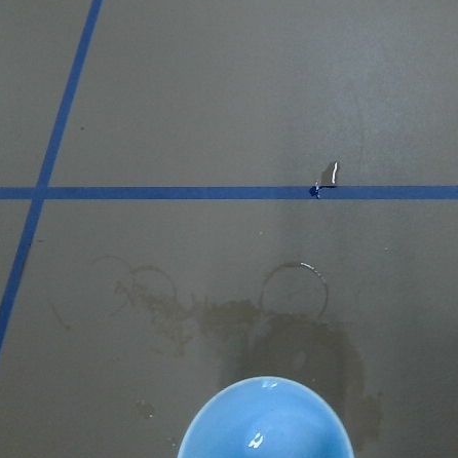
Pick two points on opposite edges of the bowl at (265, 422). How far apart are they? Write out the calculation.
Real size ≈ 7.7 cm
Edge pixels: (192, 422), (341, 422)
Size in the image = 341 − 192 = 149 px
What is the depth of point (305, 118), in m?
0.36
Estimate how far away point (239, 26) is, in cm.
40.0
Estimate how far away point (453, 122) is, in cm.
34.8
